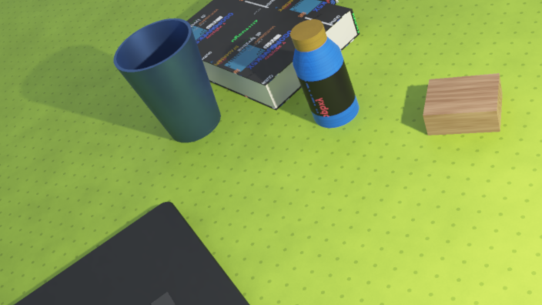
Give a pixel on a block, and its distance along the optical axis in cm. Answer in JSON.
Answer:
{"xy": [463, 105], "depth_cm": 57.5}

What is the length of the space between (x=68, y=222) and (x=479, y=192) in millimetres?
392

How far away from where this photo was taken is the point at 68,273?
607 mm

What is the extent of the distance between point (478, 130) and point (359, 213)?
0.407 feet

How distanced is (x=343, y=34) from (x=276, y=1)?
0.333 ft

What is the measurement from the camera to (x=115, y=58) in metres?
0.660

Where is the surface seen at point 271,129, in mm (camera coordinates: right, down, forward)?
(0, -23, 676)

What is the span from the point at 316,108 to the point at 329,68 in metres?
0.049

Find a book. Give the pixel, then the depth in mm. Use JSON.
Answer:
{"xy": [262, 39], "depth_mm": 733}

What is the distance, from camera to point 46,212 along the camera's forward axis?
27.58 inches

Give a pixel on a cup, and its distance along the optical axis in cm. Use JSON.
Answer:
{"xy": [171, 78], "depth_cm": 63.9}

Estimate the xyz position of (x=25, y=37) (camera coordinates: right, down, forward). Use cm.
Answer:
(-37.5, -17.6, 102.8)

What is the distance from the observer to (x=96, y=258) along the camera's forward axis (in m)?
0.609

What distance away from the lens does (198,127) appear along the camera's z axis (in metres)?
0.691

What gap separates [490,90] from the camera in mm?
577

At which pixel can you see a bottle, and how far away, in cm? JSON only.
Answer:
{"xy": [322, 75], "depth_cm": 60.4}

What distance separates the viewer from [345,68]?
62.0 centimetres

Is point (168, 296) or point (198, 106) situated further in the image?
point (198, 106)

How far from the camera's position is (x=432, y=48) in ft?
2.234

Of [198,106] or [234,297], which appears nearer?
[234,297]
